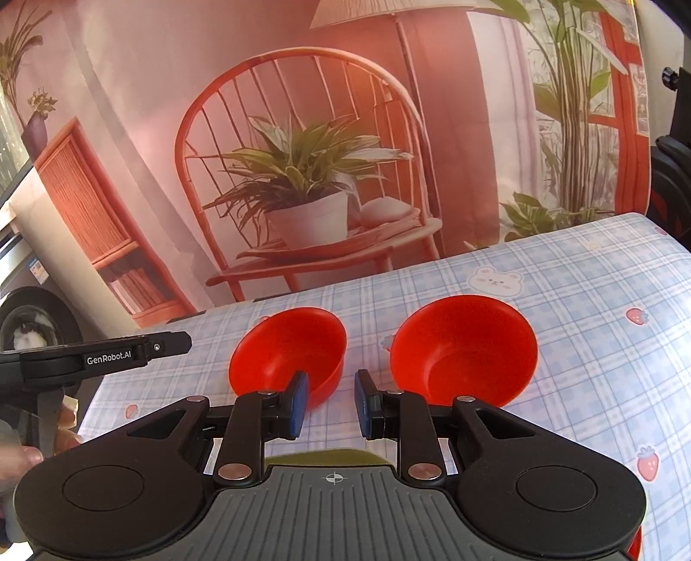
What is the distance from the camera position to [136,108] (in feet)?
1.28

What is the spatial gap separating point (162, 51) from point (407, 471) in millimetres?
576

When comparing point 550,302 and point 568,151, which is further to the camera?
point 568,151

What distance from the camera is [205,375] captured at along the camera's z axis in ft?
1.24

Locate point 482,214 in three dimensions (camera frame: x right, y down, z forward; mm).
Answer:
(273, -161, 535)

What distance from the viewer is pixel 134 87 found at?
0.36 meters

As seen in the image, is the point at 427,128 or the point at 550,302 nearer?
the point at 550,302

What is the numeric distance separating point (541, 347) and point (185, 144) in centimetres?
56.6

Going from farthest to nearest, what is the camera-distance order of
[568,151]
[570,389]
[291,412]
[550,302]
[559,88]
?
[568,151] → [559,88] → [550,302] → [570,389] → [291,412]

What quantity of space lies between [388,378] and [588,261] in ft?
0.97

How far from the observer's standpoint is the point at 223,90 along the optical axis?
1.277 feet

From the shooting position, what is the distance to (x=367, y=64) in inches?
14.46

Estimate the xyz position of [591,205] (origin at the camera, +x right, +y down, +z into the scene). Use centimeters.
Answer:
(52.2, -19.6, 47.9)

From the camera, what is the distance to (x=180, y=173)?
478 mm

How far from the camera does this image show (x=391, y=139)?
17.68 inches

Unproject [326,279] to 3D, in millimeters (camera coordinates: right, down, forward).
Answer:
(-16, -43, 619)

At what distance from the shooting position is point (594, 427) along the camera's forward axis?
0.18 meters

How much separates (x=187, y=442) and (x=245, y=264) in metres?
0.57

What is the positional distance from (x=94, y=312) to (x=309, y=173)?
4.160 ft

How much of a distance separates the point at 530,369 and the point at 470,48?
1.474 ft

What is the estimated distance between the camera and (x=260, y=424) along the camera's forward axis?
0.246ft

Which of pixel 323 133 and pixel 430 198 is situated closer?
pixel 323 133

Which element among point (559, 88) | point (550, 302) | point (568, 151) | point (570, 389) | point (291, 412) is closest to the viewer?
point (291, 412)
